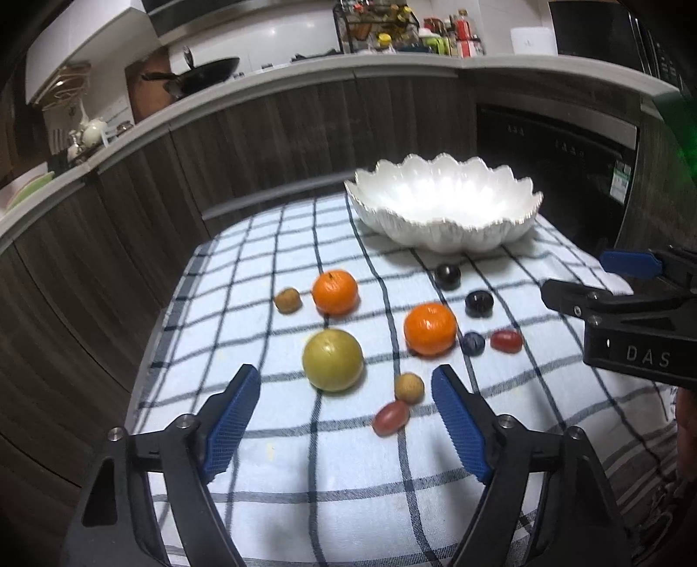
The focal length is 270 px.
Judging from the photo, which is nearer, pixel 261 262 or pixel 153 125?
pixel 261 262

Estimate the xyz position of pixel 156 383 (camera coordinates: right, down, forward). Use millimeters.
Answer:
(-203, 93, 224)

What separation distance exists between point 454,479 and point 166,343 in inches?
12.57

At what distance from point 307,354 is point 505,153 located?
32.75 inches

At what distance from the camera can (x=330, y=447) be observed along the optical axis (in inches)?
6.62

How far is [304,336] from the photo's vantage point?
0.254m

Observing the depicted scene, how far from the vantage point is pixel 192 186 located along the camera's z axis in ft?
2.366

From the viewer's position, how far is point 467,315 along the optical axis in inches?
9.43

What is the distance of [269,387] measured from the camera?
0.701 ft

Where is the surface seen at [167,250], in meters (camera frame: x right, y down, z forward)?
(-0.670, -0.178, 0.839)

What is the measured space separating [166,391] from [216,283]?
0.171 meters

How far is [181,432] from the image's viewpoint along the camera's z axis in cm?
6.3

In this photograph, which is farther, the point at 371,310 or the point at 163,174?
the point at 163,174

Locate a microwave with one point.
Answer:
(610, 31)

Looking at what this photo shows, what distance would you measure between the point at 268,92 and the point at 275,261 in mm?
604

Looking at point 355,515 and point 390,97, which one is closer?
point 355,515

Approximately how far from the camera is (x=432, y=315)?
7.97 inches

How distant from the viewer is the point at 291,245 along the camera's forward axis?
387 mm
